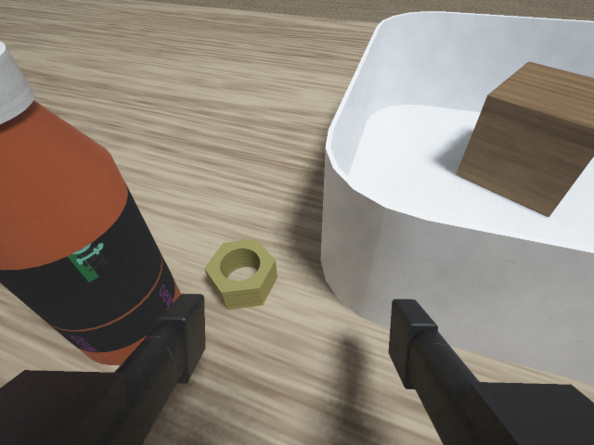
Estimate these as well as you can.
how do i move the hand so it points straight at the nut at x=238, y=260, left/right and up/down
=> 3.4 centimeters to the left; 0.4 centimeters up
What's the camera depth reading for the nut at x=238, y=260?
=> 19.2 centimeters
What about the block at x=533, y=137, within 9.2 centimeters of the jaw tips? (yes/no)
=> no
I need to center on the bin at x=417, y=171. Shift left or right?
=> right
